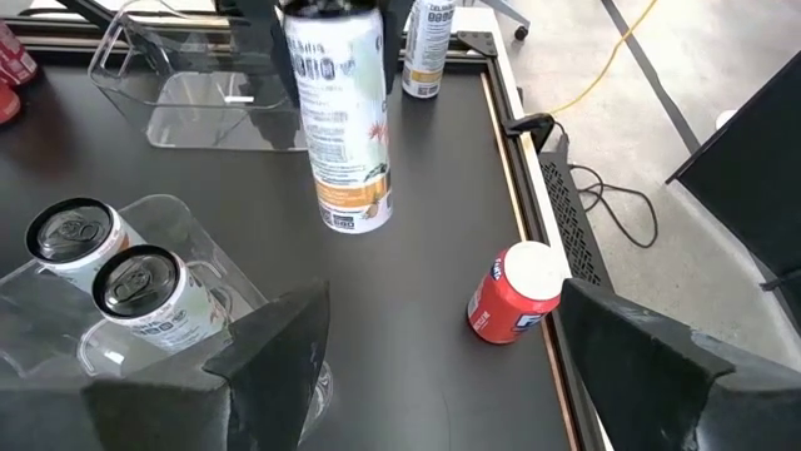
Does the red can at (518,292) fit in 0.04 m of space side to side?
Nope.
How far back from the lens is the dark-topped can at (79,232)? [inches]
11.2 in.
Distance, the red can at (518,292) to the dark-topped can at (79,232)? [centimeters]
33.3 cm.
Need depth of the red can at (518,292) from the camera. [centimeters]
33.4 cm.
